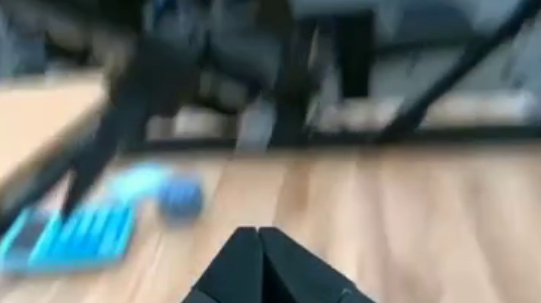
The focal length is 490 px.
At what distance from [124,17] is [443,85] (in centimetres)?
56.7

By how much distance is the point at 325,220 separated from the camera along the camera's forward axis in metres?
0.578

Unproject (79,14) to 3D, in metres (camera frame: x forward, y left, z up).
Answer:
(0.209, 0.085, 0.061)

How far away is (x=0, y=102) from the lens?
1168 millimetres

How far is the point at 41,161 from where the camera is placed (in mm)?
835

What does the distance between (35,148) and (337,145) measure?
1.774 ft

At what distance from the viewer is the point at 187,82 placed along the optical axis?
0.748ft

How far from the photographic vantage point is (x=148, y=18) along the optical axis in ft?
0.720

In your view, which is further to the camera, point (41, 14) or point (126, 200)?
point (126, 200)

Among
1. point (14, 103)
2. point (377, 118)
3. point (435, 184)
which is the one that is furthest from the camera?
point (14, 103)

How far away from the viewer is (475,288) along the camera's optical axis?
45.3cm

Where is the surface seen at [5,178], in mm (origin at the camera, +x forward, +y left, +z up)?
(747, 435, -44)

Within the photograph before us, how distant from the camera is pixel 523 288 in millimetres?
446

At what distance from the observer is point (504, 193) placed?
592 mm

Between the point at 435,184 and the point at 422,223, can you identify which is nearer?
the point at 422,223

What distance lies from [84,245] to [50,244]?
0.047 metres

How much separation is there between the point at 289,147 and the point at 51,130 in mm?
494

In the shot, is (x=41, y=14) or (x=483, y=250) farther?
(x=483, y=250)

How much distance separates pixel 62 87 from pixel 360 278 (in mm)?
1019

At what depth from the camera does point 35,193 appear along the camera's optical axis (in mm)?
686

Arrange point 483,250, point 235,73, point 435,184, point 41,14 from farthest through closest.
point 435,184
point 483,250
point 235,73
point 41,14

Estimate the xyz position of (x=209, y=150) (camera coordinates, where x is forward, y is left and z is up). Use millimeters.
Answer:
(768, 99, 2)

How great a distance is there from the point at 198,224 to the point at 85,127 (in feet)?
1.721
